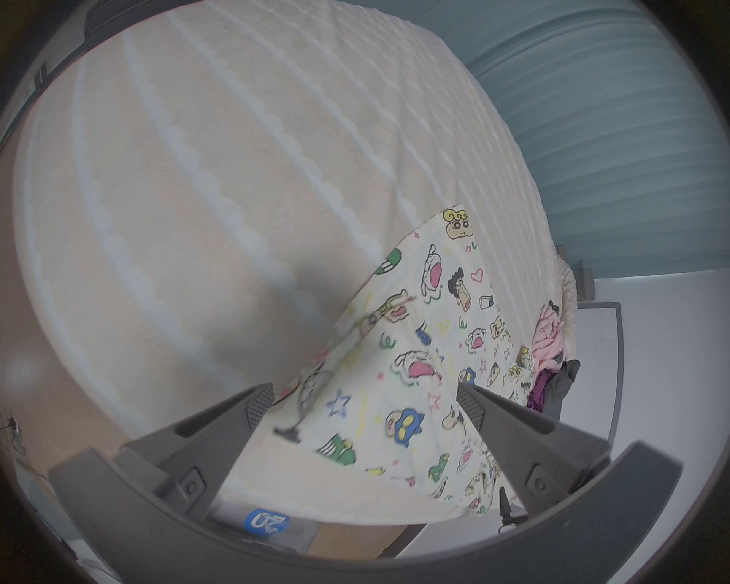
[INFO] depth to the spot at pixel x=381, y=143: 19.2cm
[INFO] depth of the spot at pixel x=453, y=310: 23.8cm
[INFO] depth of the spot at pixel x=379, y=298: 17.2cm
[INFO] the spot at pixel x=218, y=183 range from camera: 11.0cm
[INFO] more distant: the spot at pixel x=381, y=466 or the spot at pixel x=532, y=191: The spot at pixel x=532, y=191
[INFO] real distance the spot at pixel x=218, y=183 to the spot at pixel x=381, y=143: 17.5cm
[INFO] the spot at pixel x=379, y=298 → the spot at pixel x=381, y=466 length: 16.7cm
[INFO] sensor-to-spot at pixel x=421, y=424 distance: 18.3cm
